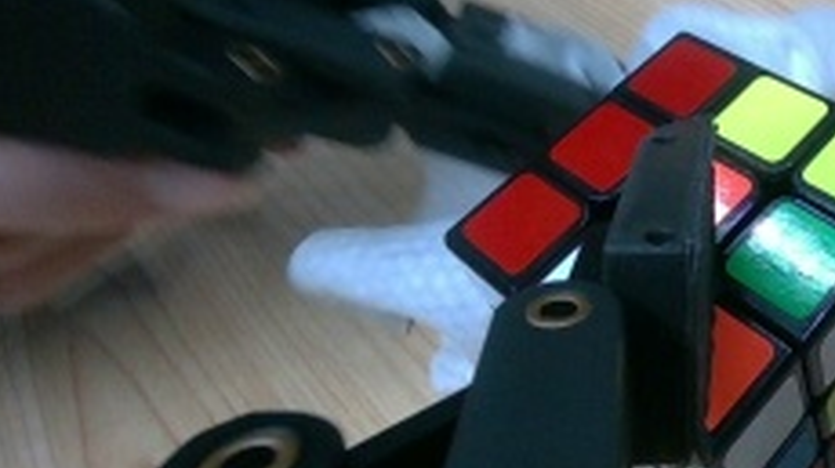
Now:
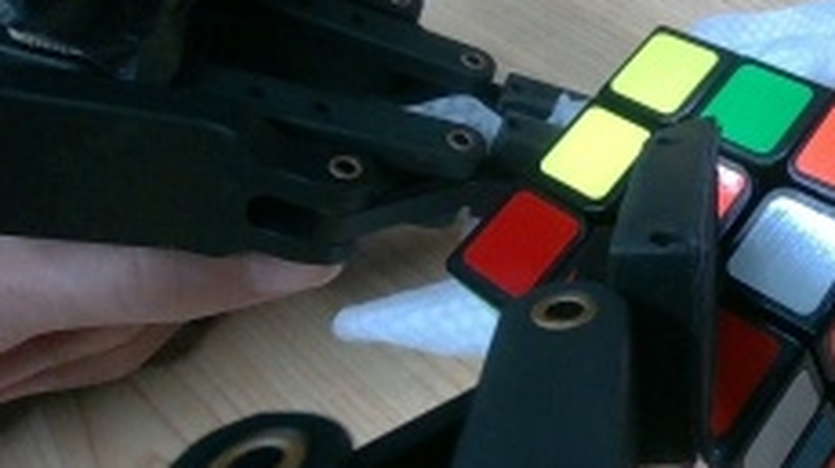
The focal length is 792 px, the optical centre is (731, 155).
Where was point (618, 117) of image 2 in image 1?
moved
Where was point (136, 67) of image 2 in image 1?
moved
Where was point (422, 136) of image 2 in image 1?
moved
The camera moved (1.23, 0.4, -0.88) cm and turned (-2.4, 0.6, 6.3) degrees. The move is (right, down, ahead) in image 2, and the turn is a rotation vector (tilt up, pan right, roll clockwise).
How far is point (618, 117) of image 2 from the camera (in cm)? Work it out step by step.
Same point in image 1: it moved, so can't triangulate
Depth ≈ 11.3 cm
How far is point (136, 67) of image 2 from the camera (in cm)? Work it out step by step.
Same point in image 1: it moved, so can't triangulate
Depth ≈ 11.6 cm
